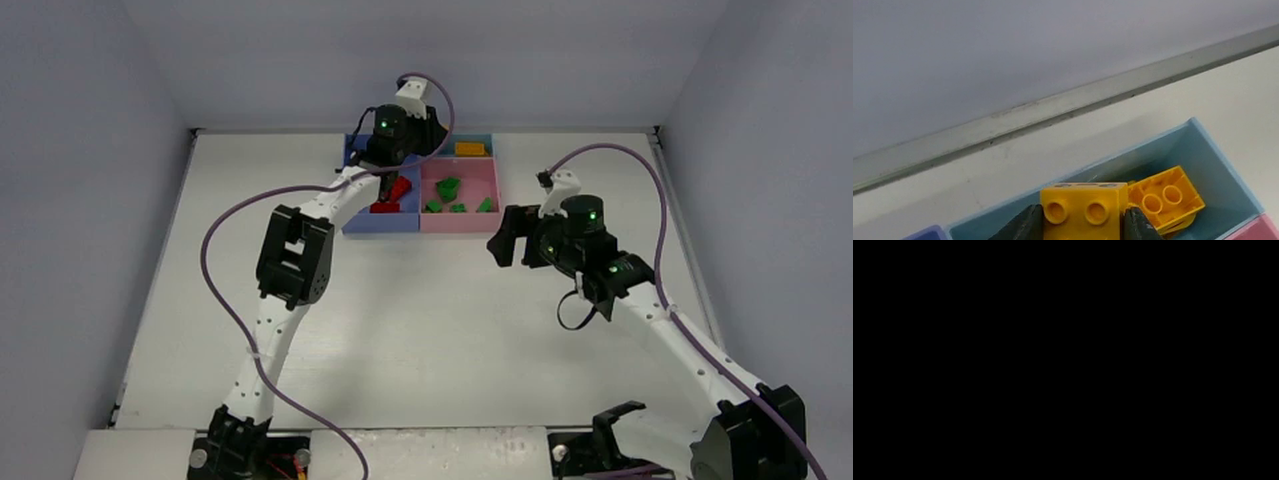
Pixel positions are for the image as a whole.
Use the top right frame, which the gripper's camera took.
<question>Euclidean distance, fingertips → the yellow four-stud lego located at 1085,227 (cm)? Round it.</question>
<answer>Close to 1 cm.</answer>
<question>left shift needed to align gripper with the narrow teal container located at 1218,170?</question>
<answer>No.</answer>
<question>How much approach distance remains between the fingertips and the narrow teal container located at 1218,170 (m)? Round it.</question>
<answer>It's 0.07 m.</answer>
